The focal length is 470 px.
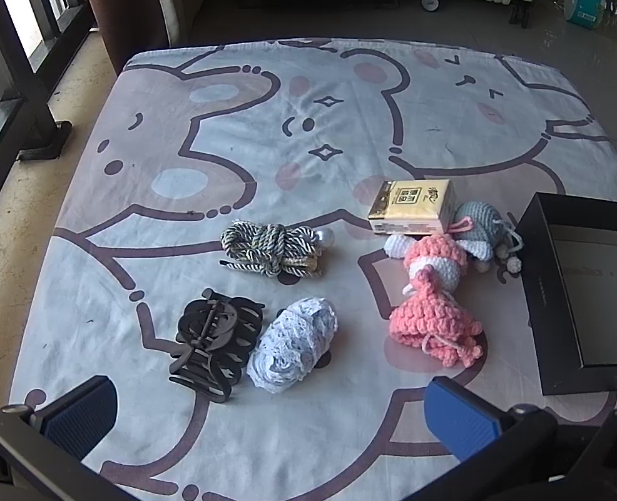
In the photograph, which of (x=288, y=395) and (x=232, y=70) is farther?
(x=232, y=70)

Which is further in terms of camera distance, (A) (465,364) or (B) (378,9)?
(B) (378,9)

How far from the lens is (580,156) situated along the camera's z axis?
538mm

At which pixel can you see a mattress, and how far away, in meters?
[209,116], 0.556 meters

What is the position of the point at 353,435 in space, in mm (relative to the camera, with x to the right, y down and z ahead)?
(36, 141, 339)

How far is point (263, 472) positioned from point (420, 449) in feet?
0.40

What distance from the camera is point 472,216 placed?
1.330 feet

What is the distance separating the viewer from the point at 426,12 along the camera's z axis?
1.10 m

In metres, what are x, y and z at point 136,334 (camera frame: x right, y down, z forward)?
(-0.150, 0.073, 0.387)

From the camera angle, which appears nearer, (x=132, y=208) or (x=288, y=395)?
(x=288, y=395)

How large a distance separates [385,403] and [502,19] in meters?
1.20

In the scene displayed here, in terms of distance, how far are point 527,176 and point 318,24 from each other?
723mm

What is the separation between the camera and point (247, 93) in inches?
22.97

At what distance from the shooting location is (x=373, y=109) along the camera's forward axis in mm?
564

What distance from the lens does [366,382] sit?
0.36m

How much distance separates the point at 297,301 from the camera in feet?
1.23

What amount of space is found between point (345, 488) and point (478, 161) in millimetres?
384

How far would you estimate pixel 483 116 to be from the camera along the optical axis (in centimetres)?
57.0
